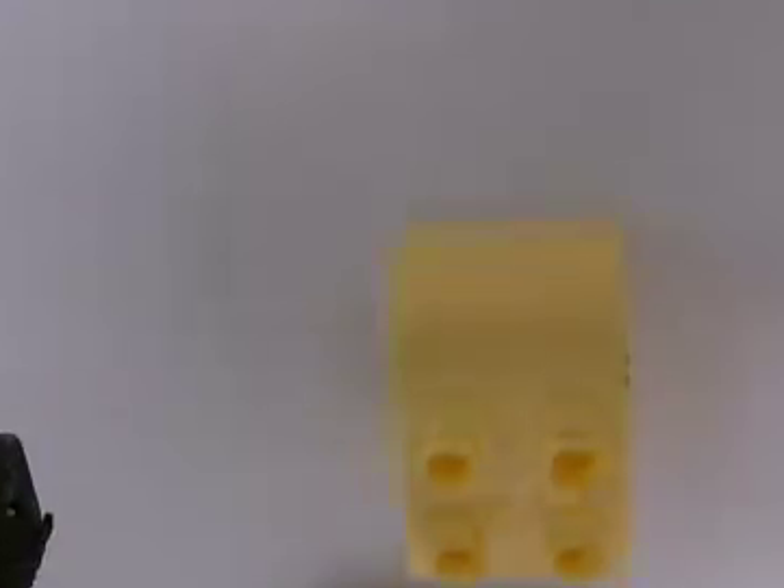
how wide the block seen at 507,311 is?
I'd say 30mm.
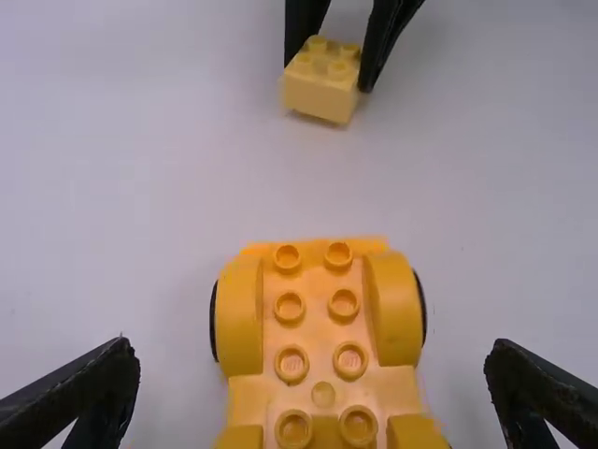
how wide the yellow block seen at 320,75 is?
I'd say 33mm.
